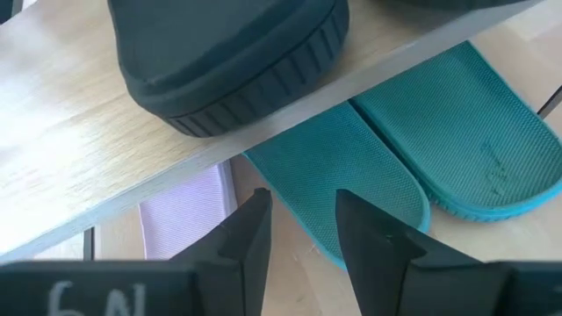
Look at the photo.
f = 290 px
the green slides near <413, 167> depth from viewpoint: 19.6 centimetres
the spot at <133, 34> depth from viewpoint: 8.0 centimetres
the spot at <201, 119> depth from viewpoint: 7.8 centimetres
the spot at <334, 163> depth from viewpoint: 21.5 centimetres
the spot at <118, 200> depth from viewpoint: 11.1 centimetres
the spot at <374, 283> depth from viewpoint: 7.5 centimetres
